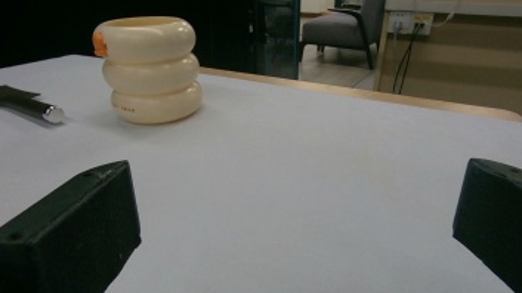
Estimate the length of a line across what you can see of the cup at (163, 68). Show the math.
Actual span ≈ 9.7 cm
Edges: (104, 74), (198, 65)
Span in the image = √((198 - 104)² + (74 - 65)²) = 94 px
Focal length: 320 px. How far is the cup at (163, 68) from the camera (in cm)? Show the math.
Distance = focal length · actual span / span in the image = 320 · 9.7 / 94 = 33.0 cm
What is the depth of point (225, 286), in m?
0.17
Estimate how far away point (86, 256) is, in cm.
6.7
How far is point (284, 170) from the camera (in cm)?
27.1
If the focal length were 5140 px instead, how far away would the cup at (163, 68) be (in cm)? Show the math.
Distance = focal length · actual span / span in the image = 5140 · 9.7 / 94 = 530.4 cm
